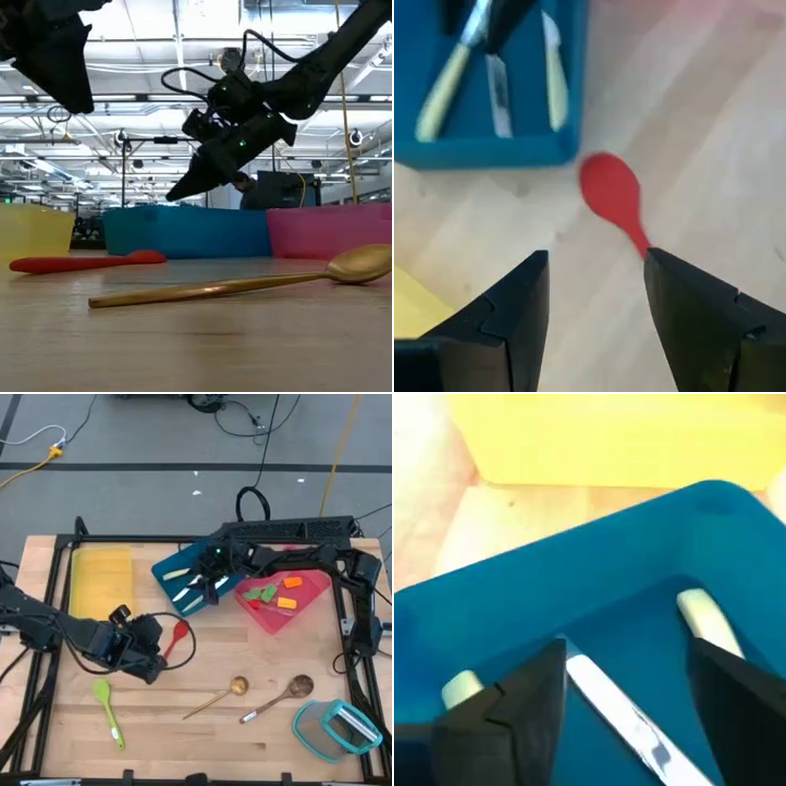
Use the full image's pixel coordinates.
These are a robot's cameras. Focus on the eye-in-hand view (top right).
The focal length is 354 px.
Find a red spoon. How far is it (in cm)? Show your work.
Location: (613, 196)
Edge pixels: (604, 219), (639, 184)
Size in pixels = √((639 - 604)² + (219 - 184)²) = 49 px
True size ≈ 3.7 cm
Distance = focal length × true size / size in pixels = 354 × 3.7 / 49 = 26.7 cm
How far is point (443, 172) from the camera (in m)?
0.31
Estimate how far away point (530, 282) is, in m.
0.08
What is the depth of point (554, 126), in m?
0.29
